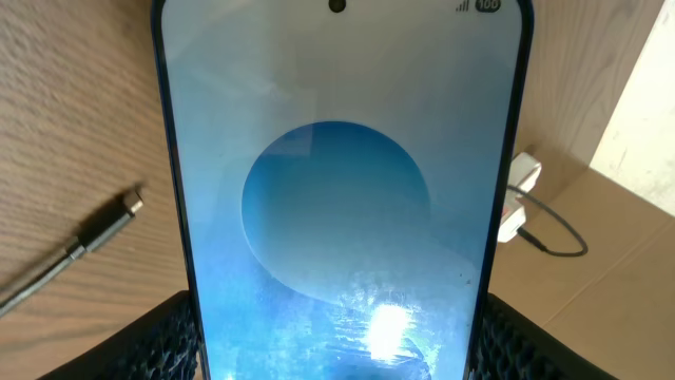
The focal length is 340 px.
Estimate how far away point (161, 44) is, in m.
0.070
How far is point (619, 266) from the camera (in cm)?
69.0
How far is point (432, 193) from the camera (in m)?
0.077
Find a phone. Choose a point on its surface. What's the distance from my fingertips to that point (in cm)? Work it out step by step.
Where the fingertips would meet: pixel (336, 311), depth ≈ 9.5 cm
Phone: pixel (341, 101), depth ≈ 7.1 cm
Ahead = object depth - fingertip depth = 7.1 - 9.5 = -2.4 cm
Right of the fingertips ≈ 0.1 cm
Down from the fingertips ≈ -5.2 cm
Straight-line distance = sqrt(ahead^2 + right^2 + down^2) = sqrt((-2.4)^2 + 0.1^2 + (-5.2)^2) = 5.7 cm
